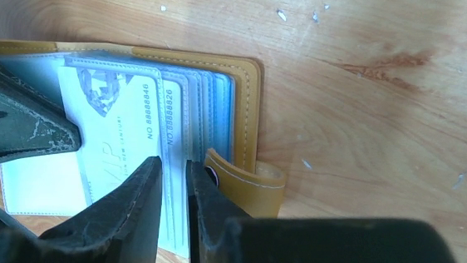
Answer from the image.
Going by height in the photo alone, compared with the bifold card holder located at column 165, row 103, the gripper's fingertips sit lower.
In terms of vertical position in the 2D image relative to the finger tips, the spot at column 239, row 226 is further down.
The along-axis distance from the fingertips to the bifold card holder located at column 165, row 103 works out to 1.7 cm.
